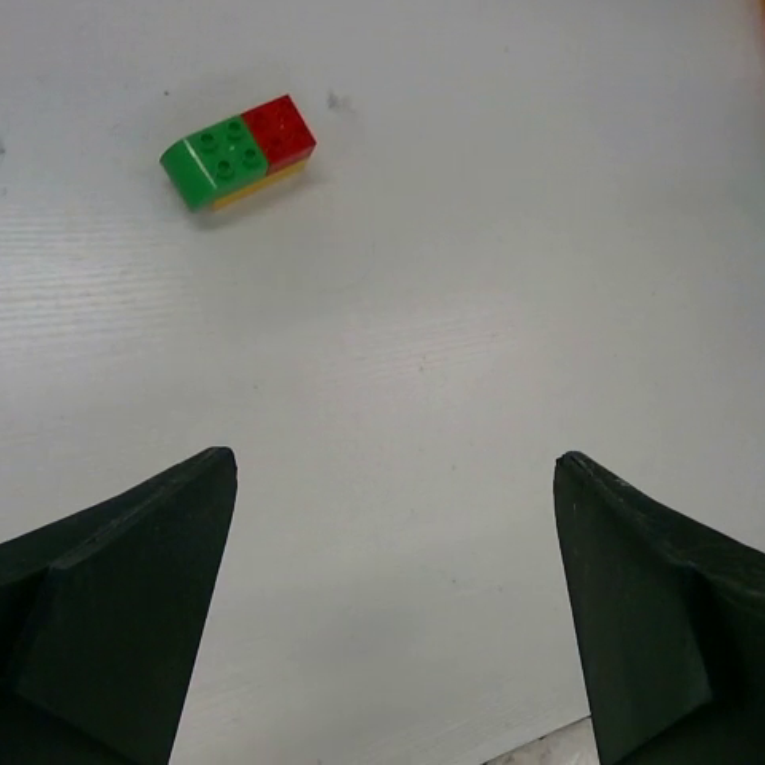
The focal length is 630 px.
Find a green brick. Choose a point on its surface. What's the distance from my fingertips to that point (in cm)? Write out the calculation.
Where the fingertips would meet: pixel (390, 463), depth ~ 14.9 cm
Green brick: pixel (215, 160), depth ~ 32.9 cm
Ahead = object depth - fingertip depth = 32.9 - 14.9 = 18.0 cm
Right of the fingertips ~ -9.9 cm
Down from the fingertips ~ -14.0 cm
Distance = sqrt(ahead**2 + right**2 + down**2) = sqrt(18.0**2 + (-9.9)**2 + (-14.0)**2) = 24.9 cm
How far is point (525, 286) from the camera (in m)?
0.438
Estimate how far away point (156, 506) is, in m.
0.105
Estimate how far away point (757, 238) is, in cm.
52.7
